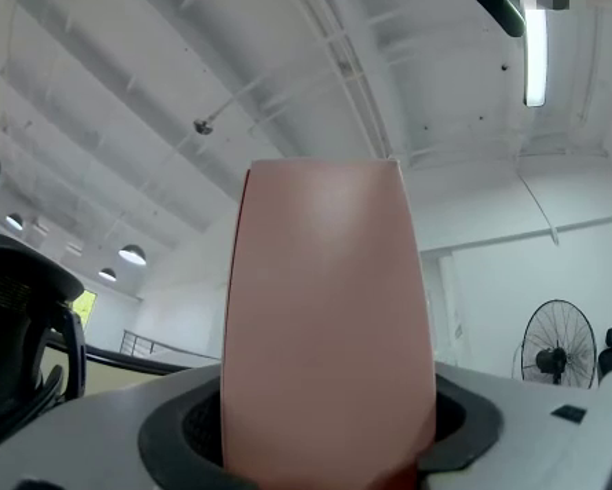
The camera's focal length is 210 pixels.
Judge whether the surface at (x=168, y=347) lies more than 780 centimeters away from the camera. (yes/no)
No.

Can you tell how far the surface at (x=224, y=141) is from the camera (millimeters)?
The depth is 2790 millimeters.

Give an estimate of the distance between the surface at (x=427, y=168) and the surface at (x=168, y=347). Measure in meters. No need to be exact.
approx 5.18 meters

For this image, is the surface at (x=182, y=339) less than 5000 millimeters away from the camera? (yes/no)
Yes.

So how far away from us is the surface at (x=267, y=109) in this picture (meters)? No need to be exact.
2.27 meters from the camera.

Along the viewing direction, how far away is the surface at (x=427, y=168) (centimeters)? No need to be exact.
That's 222 centimeters.

